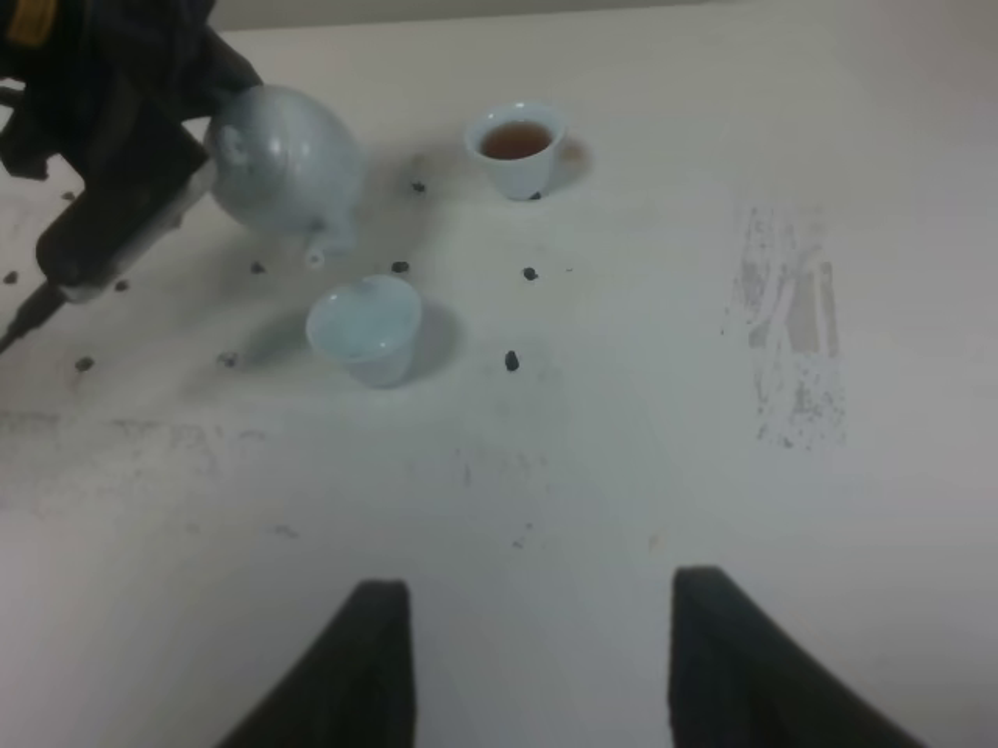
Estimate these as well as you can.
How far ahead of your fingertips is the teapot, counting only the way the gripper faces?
0.314 metres.
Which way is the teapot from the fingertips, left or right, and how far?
0.093 metres to the left.
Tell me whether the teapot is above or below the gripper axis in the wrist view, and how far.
0.008 metres up.
